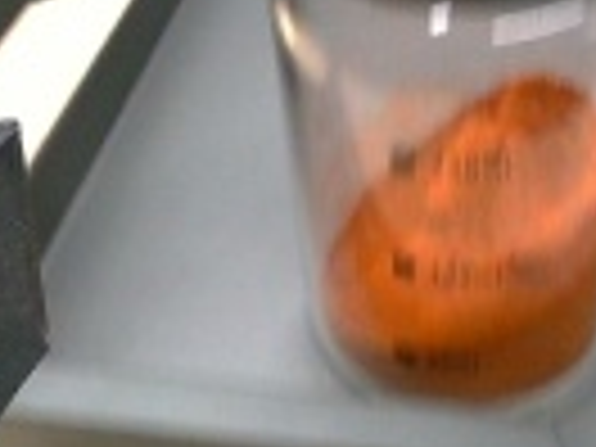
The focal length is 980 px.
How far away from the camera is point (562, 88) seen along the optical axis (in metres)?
0.132

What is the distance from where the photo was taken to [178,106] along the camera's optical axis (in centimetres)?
25.4

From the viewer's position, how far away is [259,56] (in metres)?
0.264

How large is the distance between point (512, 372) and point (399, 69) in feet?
0.198

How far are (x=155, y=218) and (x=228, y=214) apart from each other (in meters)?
0.016

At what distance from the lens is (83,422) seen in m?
0.156

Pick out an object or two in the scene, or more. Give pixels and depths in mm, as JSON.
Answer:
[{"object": "jar", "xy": [476, 51], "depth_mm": 129}]

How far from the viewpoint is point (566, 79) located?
13.2 centimetres

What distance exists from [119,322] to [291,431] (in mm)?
73

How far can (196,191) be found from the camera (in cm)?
23.5

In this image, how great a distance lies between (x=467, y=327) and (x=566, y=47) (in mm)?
51

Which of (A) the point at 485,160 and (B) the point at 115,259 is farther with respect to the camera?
(B) the point at 115,259

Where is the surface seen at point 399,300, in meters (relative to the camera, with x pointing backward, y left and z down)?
(-0.159, -0.017, 0.012)

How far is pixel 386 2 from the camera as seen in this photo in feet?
0.423

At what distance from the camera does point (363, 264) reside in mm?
158

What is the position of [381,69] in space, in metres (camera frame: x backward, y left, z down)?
(-0.135, -0.012, -0.021)
